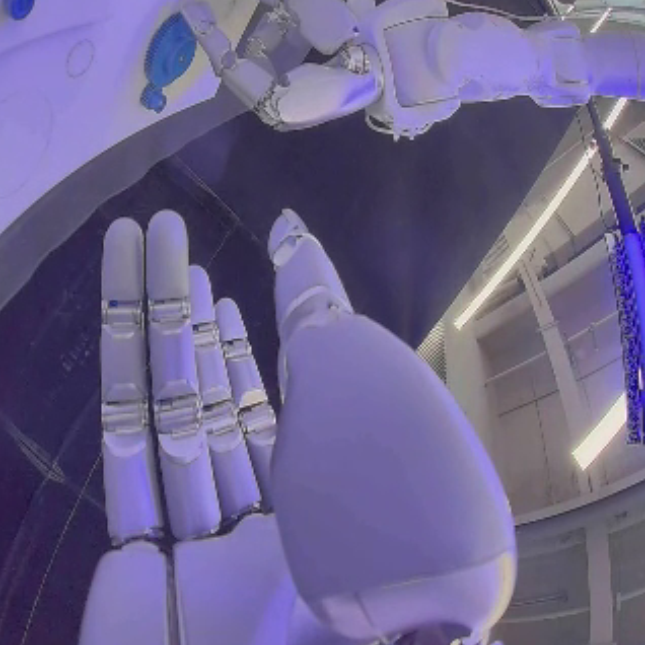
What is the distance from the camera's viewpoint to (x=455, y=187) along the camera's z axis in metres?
0.969

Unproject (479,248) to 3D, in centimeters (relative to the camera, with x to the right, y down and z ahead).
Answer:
(70.3, -27.4, 110.8)

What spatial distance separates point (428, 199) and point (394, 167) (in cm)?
18.2

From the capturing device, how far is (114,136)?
201 mm

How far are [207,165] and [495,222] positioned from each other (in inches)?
45.90

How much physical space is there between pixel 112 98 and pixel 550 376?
2.971 meters

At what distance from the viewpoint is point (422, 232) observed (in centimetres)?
104.5

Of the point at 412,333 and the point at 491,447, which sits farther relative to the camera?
the point at 491,447

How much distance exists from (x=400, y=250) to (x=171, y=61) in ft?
3.257

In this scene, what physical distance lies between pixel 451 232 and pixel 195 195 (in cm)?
99.1

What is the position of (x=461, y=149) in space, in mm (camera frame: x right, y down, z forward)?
(525, -532, 898)

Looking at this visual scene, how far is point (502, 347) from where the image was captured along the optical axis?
260.4 cm

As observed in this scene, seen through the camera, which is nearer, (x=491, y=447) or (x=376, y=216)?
(x=376, y=216)

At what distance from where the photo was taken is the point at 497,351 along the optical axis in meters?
2.622

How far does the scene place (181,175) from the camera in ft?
2.630

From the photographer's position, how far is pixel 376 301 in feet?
3.841

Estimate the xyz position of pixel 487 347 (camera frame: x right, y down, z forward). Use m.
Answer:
(1.847, 0.204, 2.751)

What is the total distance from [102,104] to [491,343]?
332.8 centimetres

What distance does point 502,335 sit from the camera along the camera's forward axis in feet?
8.786

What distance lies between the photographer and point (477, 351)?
2616mm
